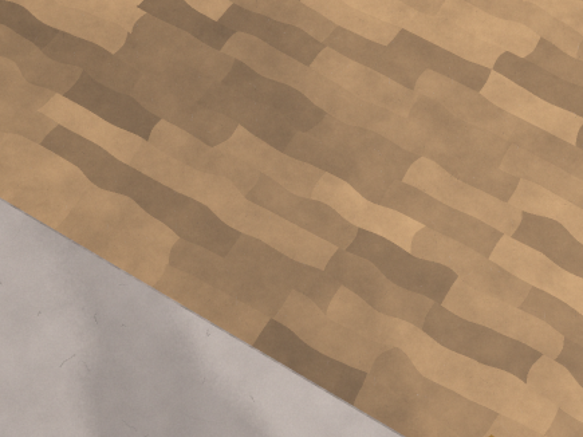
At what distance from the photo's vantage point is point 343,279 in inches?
69.29

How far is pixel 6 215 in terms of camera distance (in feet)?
2.502

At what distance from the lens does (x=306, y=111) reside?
1892 mm

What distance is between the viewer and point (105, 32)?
1946 mm

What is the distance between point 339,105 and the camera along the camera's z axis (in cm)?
190.0

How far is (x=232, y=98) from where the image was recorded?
74.70 inches

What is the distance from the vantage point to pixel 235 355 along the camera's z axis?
726 millimetres
